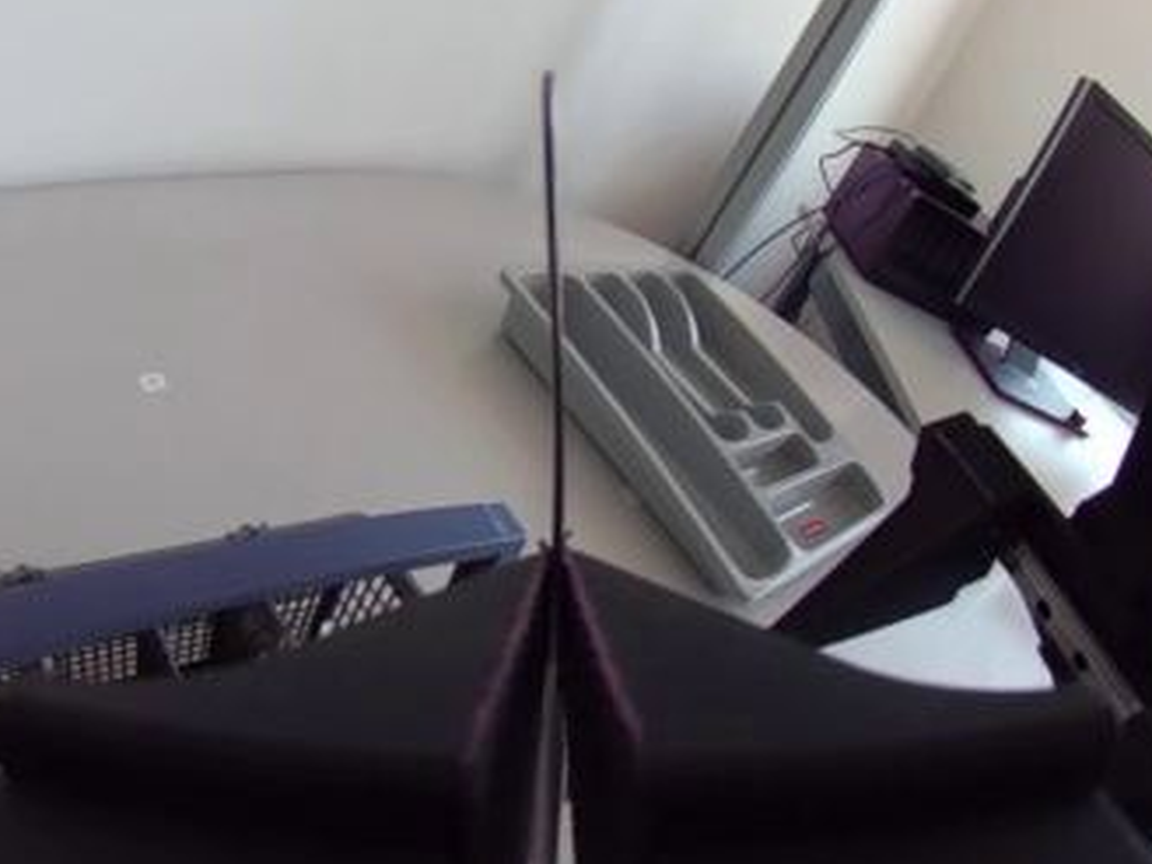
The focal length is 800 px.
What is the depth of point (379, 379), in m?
0.614
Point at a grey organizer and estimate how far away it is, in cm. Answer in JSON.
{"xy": [730, 452], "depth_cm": 65.9}
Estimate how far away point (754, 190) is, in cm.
102.6
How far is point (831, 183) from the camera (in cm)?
156.6
